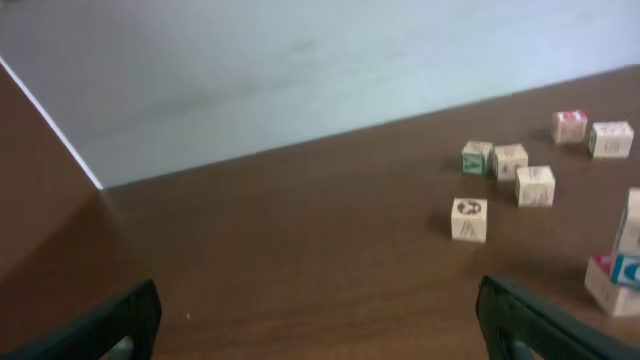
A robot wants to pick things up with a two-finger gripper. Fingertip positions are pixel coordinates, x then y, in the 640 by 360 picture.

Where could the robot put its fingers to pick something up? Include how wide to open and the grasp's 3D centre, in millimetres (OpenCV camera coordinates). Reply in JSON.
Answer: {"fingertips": [[504, 194], [562, 193]], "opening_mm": 53, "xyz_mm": [224, 14, 341]}

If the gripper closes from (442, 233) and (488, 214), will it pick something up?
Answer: Yes

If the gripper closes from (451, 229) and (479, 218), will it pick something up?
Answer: No

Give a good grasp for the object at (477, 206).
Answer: [[442, 225], [498, 229]]

